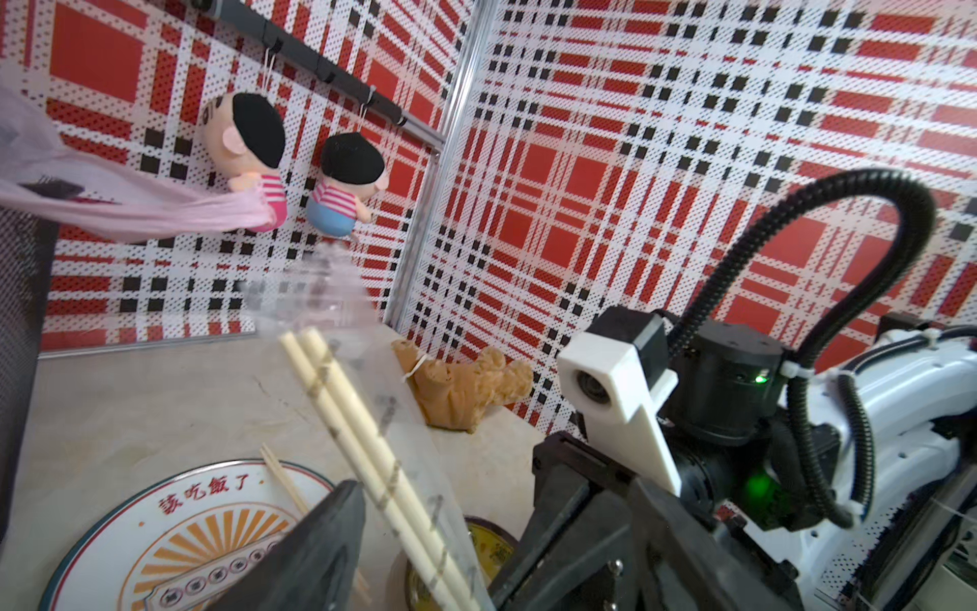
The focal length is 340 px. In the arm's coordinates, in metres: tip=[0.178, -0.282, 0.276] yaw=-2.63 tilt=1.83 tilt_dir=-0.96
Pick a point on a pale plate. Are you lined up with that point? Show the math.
Pale plate: at (171, 548)
Spot straight below the gripper: below the picture
Offset right in the picture: about -0.197 m
Offset up in the picture: about 0.160 m
Picture right, in the arm's axes = (cos(yaw), sin(yaw)) = (cos(-2.63), sin(-2.63)) = (-0.872, -0.490)
Picture up, in the arm's axes = (-sin(yaw), cos(yaw)) = (0.490, -0.872)
Move = offset right * picture right + offset up * picture up = -0.197 * (-0.872, -0.490) + 0.160 * (0.490, -0.872) = (0.250, -0.043) m
Target = tip + move = (0.178, -0.282) + (0.250, -0.043) = (0.428, -0.325) m
Length of the move = sqrt(0.250^2 + (-0.043)^2) = 0.254 m
Lined up (within 0.02 m)? 0.254 >= 0.02, so no
